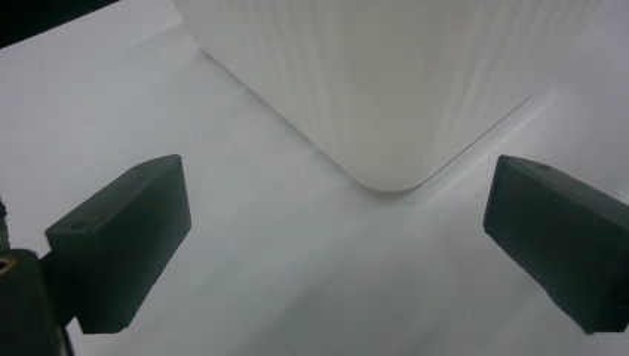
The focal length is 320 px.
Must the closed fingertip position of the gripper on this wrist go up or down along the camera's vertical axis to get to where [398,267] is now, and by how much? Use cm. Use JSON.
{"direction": "down", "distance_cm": 3.4}

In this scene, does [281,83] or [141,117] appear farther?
[141,117]

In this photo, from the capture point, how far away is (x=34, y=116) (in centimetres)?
23.7

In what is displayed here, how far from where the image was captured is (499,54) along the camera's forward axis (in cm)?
10.2

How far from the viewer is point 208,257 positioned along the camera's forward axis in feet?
0.470

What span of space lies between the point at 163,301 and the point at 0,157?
17.6 cm

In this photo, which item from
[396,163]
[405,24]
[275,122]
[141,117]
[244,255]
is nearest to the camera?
[405,24]

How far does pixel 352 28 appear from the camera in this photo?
0.267 ft

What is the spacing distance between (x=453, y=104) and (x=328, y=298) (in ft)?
0.274

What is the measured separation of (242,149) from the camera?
0.183 m

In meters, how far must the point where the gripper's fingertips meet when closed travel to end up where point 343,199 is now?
0.042

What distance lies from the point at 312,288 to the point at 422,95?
0.272ft

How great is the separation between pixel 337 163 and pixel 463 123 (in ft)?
0.187

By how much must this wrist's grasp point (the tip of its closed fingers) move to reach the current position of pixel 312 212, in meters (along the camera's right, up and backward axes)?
(-0.011, -0.014, -0.039)

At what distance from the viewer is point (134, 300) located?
69 millimetres

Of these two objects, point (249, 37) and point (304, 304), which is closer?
point (304, 304)

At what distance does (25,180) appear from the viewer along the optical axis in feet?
0.637

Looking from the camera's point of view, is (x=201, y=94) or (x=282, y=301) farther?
(x=201, y=94)

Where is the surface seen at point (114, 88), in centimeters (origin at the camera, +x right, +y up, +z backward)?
(-15.4, 6.9, -24.6)

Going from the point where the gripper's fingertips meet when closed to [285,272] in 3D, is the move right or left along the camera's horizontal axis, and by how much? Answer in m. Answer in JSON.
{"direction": "left", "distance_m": 0.022}

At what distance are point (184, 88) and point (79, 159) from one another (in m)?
0.082

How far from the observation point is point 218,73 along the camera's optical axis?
236 mm

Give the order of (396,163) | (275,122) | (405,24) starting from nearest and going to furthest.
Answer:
(405,24) < (396,163) < (275,122)

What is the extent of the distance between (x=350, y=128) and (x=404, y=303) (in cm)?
6.8

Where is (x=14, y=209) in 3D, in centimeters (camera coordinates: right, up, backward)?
(-16.9, -1.8, -17.9)

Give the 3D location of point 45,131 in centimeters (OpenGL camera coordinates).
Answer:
(-18.9, 3.3, -22.4)

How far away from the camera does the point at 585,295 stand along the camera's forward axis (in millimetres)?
62
